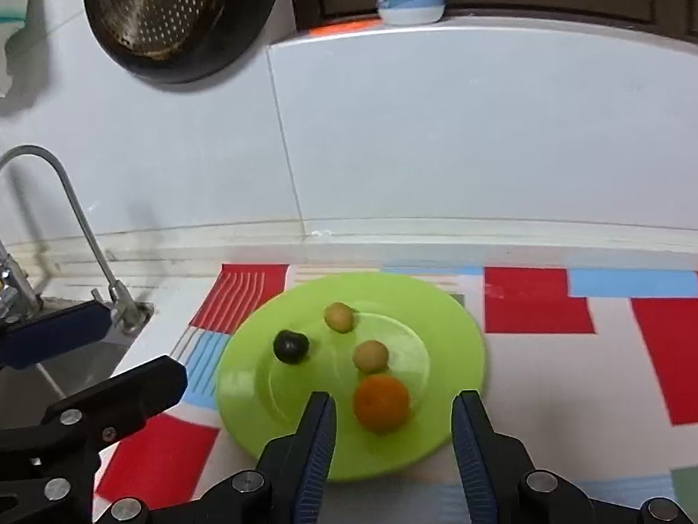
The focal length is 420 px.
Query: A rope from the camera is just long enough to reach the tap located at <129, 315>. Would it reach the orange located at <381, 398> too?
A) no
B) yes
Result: B)
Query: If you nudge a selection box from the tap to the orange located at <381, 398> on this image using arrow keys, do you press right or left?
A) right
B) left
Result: A)
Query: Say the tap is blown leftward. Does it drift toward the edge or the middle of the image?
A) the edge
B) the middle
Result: A)
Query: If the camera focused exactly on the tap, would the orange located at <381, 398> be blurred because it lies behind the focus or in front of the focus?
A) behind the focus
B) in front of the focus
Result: B)
